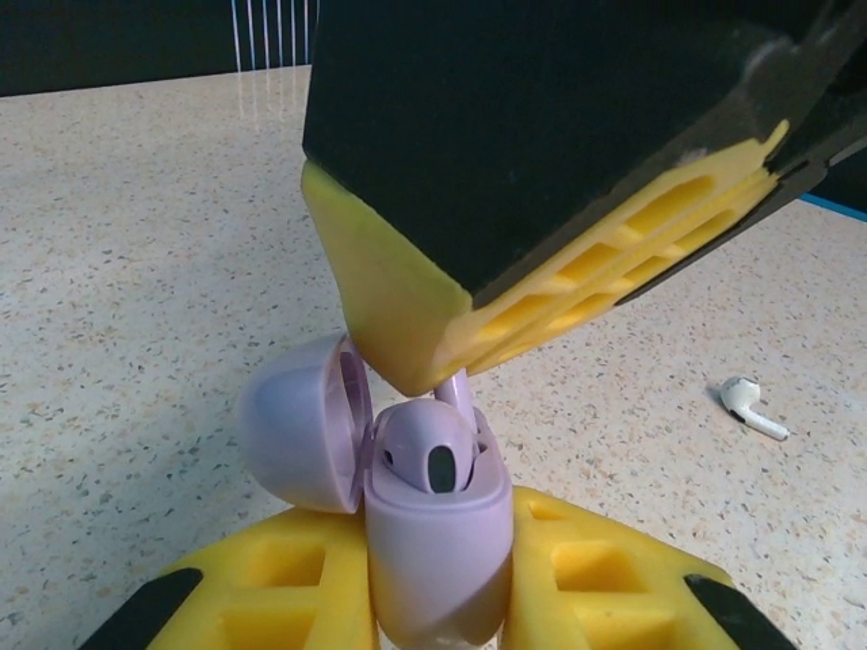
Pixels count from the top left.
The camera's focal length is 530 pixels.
What's the actual width across the pale purple earbud at (436, 458)? Answer in centimetres.
1.4 cm
Which is nearer to us in this shot, the charging case or the white earbud at (740, 397)?
the charging case
